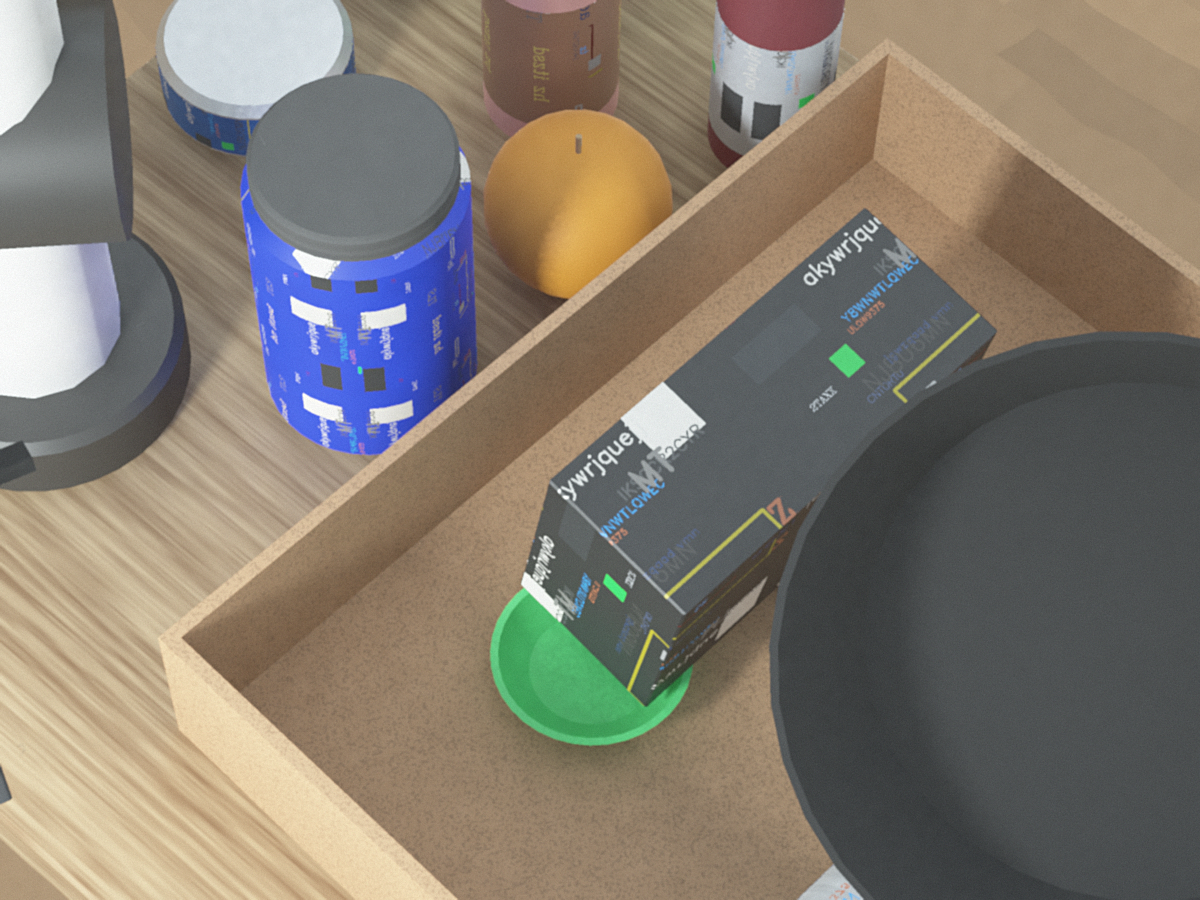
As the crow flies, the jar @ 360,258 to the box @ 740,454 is 15.9 centimetres.
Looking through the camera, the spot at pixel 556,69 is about 130.0 centimetres away.
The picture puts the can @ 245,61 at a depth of 132.4 centimetres.
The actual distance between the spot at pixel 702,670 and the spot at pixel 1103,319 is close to 23.4 centimetres.
